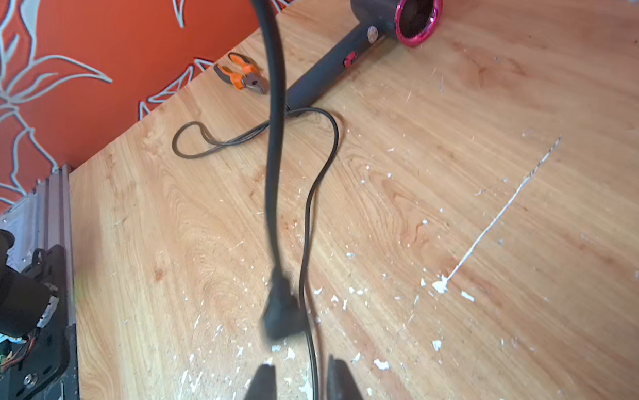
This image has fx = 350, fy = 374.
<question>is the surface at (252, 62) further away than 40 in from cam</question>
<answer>No</answer>
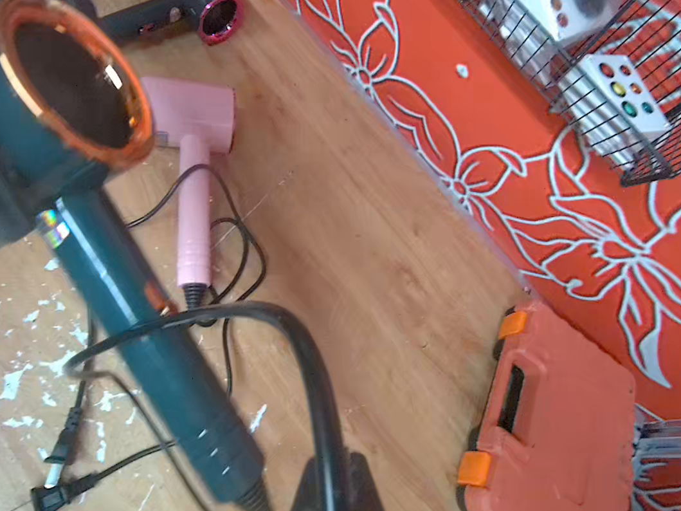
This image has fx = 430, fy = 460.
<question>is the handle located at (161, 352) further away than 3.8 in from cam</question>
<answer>Yes</answer>
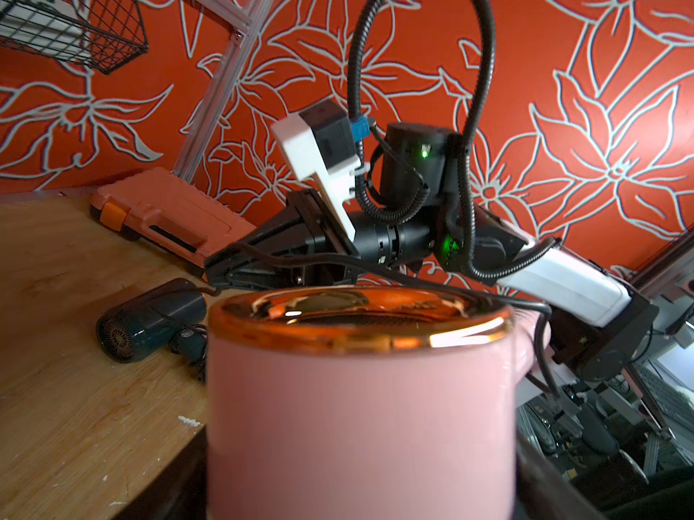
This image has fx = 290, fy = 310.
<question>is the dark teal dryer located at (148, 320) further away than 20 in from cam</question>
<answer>No</answer>
